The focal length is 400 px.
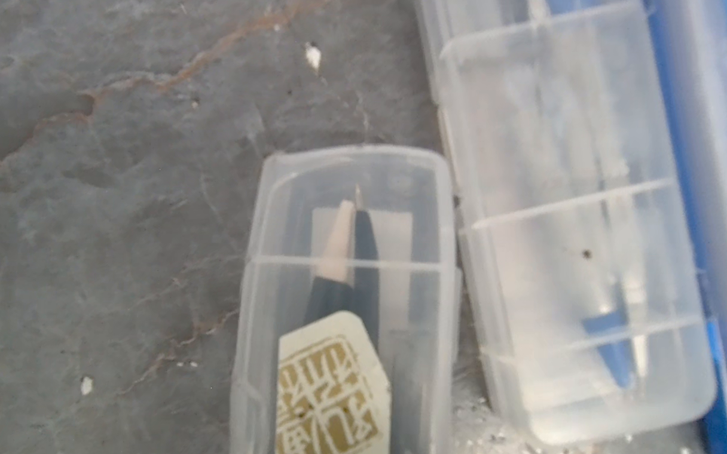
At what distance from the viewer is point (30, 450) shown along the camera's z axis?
86 mm

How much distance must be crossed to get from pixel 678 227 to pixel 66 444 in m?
0.158

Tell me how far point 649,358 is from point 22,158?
0.159m

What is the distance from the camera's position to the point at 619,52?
0.108 m

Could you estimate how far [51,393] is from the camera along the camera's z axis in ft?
0.290

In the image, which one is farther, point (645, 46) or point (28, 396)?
point (645, 46)

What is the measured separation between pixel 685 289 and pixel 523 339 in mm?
42

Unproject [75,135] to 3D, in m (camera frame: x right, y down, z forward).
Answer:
(-0.070, -0.020, 0.096)

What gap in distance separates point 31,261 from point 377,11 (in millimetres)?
101

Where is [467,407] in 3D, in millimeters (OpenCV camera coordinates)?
(25, 42, 95)

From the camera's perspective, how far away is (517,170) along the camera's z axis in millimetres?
102

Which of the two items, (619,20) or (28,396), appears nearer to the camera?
(28,396)

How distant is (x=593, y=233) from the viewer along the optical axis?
102mm

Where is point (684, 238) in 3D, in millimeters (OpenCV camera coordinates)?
(79, 3, 105)

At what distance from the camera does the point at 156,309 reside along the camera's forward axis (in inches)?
3.64

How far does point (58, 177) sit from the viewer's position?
3.72 inches

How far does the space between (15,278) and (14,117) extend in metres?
0.036

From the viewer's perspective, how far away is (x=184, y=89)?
0.099 meters

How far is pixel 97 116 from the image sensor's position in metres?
0.097
